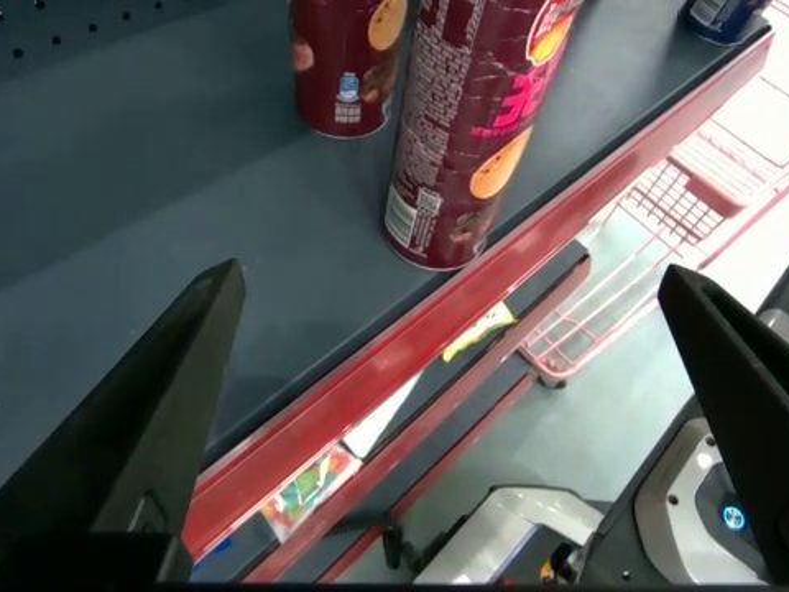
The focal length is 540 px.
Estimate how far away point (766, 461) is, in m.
0.090
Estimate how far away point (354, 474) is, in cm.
66.7
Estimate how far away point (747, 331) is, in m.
0.103
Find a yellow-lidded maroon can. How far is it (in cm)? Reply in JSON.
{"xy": [487, 41], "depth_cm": 19.9}
